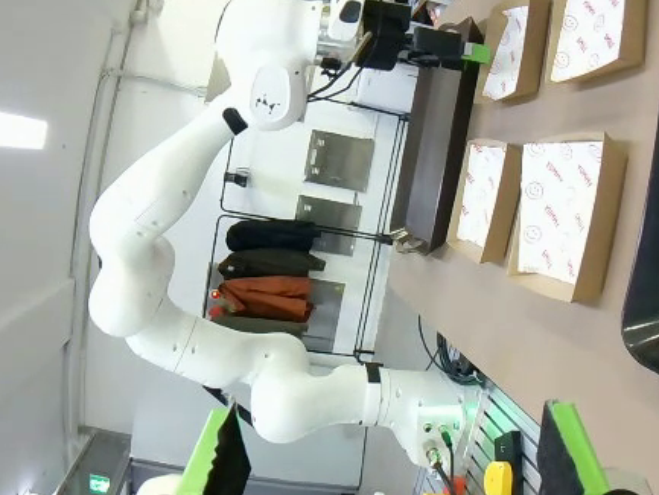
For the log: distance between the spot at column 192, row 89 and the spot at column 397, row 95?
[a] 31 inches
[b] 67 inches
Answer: [b] 67 inches
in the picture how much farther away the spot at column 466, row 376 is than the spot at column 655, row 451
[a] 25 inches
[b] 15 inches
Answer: [a] 25 inches
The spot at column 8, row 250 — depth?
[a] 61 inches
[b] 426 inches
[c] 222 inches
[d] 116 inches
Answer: [d] 116 inches
